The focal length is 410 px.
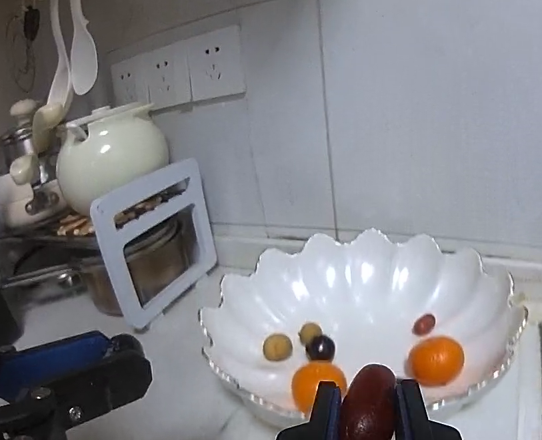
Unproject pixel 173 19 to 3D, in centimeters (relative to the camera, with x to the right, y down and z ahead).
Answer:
(-15.2, -28.5, 52.8)

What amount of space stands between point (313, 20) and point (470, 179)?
25.5cm

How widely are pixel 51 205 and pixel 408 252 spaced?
1.672ft

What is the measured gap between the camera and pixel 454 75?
1.244 feet

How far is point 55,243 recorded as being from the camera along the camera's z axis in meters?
0.485

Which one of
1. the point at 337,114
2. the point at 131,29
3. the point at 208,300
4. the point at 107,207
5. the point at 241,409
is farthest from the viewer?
the point at 131,29

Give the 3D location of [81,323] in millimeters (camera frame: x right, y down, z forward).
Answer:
(-277, 134, 531)

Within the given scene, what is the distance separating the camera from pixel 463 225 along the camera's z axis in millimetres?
431

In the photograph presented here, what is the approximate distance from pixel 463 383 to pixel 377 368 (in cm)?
22.0

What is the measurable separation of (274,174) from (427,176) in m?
0.197

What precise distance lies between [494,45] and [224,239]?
0.435 meters

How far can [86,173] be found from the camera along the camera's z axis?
0.474 meters

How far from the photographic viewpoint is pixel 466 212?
0.424m

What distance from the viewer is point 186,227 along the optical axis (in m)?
0.557

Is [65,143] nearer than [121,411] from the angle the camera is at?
No

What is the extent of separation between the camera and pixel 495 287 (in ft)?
1.115

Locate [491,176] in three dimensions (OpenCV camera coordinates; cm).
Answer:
(23.3, -5.3, 39.5)

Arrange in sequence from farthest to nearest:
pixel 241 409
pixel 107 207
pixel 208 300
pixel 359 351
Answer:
pixel 208 300
pixel 107 207
pixel 359 351
pixel 241 409

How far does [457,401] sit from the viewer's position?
0.215m

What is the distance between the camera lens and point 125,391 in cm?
13.5

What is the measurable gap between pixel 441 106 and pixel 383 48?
0.291 ft

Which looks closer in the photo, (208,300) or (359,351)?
(359,351)

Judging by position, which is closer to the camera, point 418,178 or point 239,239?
point 418,178
